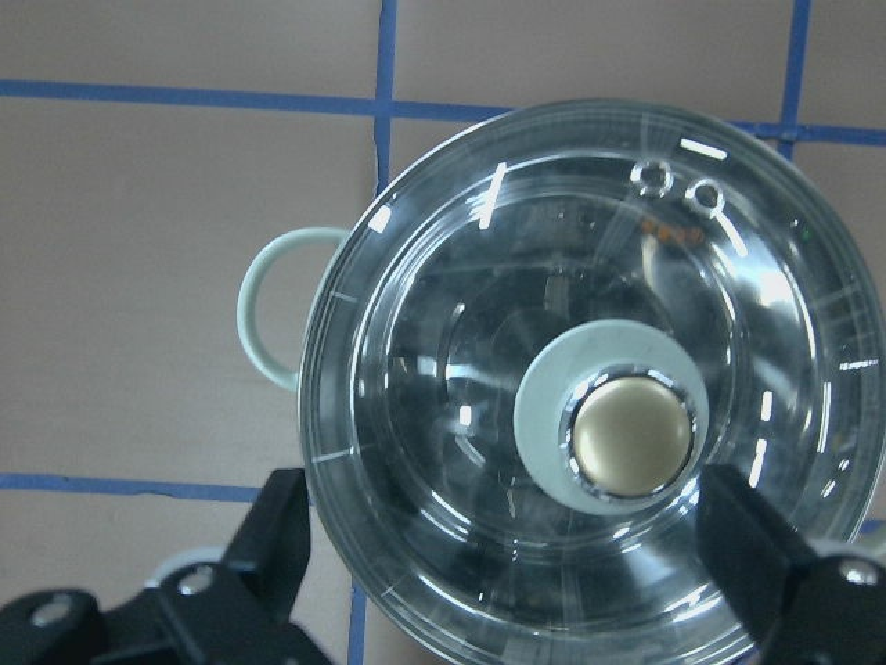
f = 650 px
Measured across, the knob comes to 38 millimetres.
